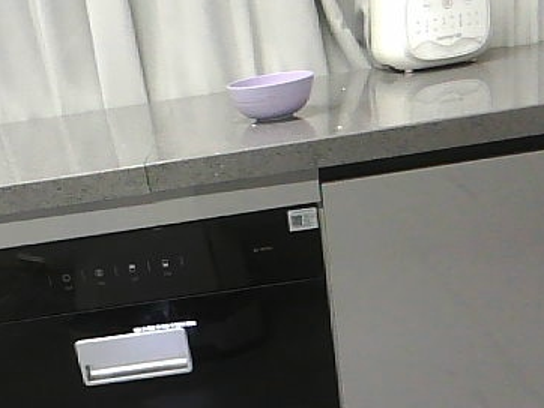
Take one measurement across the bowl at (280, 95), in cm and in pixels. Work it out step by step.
True span ≈ 11.3 cm
Edge pixels: (234, 102), (309, 91)
Span in the image = √((309 - 234)² + (102 - 91)²) = 76 px
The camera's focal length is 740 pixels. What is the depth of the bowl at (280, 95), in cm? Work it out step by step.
Depth = focal length × true span / span in the image = 740 × 11.3 / 76 = 110.0 cm
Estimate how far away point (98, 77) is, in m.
1.553
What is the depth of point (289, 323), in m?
1.080
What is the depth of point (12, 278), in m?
1.048
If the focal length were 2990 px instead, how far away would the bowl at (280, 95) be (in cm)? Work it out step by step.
Depth = focal length × true span / span in the image = 2990 × 11.3 / 76 = 444.6 cm
